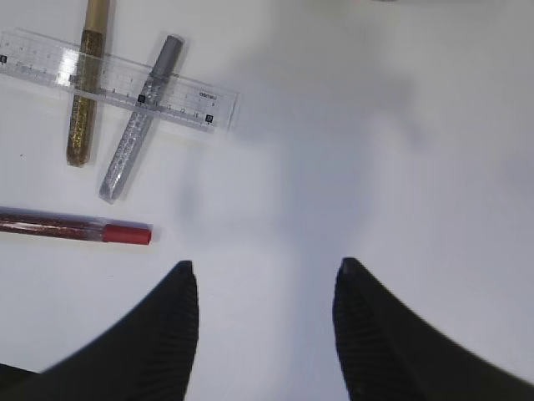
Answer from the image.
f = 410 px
What planar move lines the claw up with the gold glitter glue tube at (87, 93), no forward motion?
125 mm left, then 10 mm up
Distance between end-effector fingertips and the silver glitter glue tube at (138, 129)?
217 mm
Distance from the jaw tips to the red glitter glue tube at (74, 226) along the approach axis?
169 mm
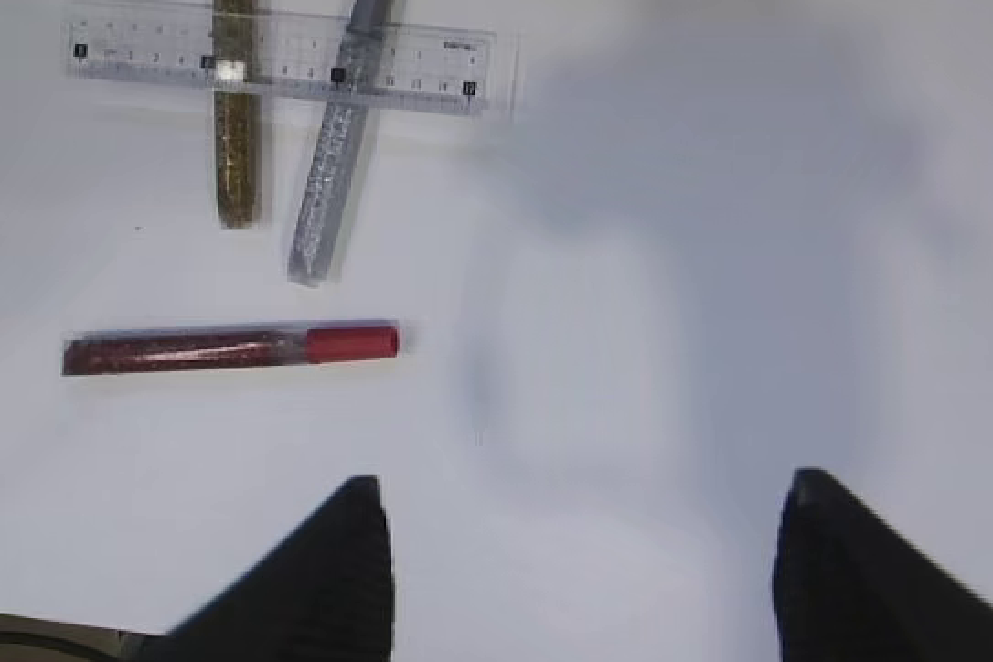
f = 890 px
What planar move lines the claw up with the ruler, no forward motion?
113 mm left, then 18 mm up
Distance between end-effector fingertips and the red glue?
265 mm
Distance from the jaw tips to the ruler along the approach axis?
264 mm
